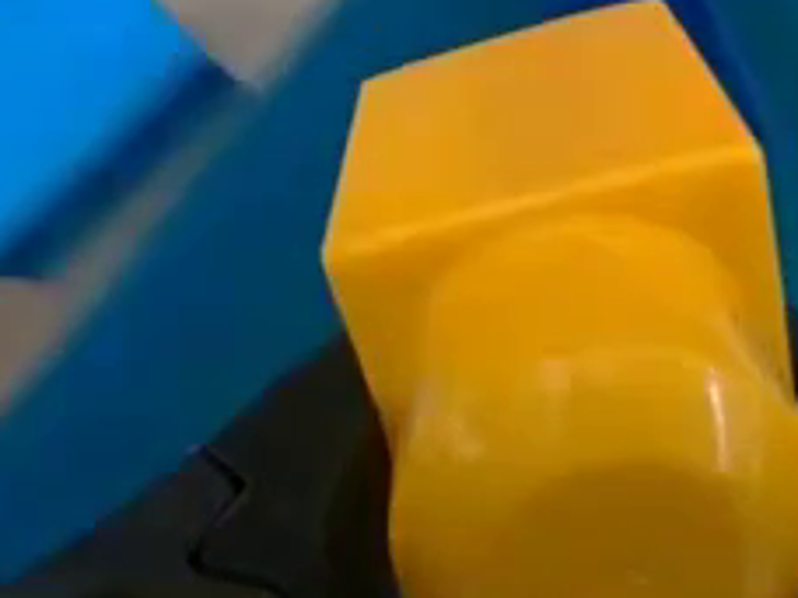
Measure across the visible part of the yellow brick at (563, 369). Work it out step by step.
True size ≈ 3.1 cm
Endpoints: (376, 412), (785, 320)
Size in the image = sqrt((785 - 376)^2 + (412 - 320)^2) = 419 px
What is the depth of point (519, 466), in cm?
6.8
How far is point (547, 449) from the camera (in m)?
0.068
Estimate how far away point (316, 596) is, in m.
0.063
